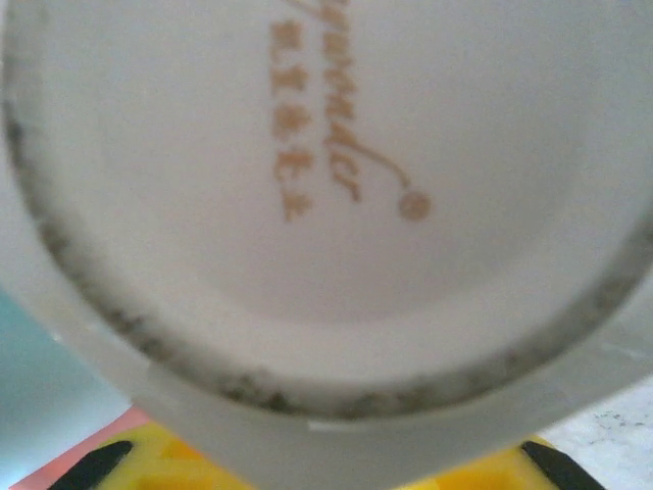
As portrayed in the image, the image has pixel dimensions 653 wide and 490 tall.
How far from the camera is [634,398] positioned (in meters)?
0.13

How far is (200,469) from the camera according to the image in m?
0.06

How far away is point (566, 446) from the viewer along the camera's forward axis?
0.431 ft

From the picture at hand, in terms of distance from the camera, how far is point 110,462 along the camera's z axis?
58mm

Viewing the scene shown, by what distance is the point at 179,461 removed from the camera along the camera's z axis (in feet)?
0.20

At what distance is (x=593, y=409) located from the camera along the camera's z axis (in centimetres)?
13.1

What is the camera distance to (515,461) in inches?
2.30
